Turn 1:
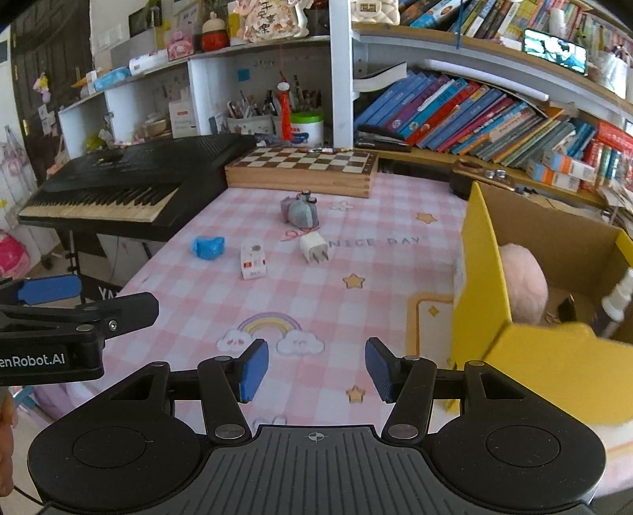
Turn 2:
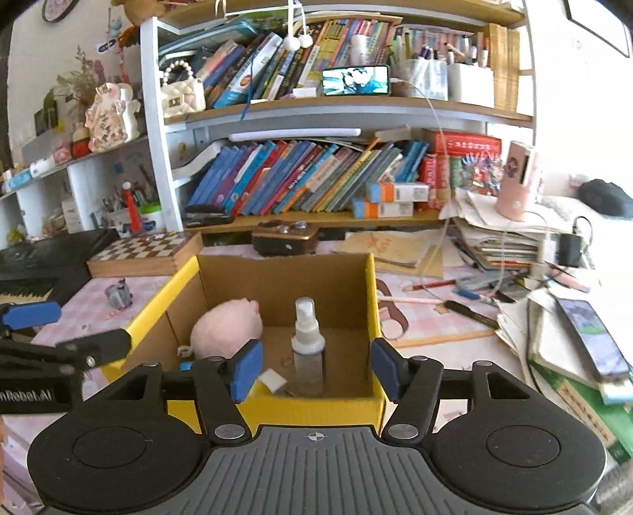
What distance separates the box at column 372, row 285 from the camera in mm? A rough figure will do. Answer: 287
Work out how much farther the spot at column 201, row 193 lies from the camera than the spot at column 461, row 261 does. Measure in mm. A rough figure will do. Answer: 177
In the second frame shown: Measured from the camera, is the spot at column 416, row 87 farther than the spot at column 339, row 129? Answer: no
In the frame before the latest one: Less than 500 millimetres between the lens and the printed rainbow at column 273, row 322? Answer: yes
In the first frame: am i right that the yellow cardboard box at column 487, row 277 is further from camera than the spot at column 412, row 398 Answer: yes
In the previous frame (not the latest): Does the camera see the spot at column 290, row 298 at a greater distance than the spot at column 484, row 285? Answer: yes
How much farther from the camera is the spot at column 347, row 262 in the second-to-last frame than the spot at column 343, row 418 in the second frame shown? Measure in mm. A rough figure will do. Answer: 190
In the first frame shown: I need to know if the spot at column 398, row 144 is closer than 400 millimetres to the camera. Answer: no
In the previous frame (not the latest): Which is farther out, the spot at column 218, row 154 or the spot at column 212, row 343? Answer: spot at column 218, row 154
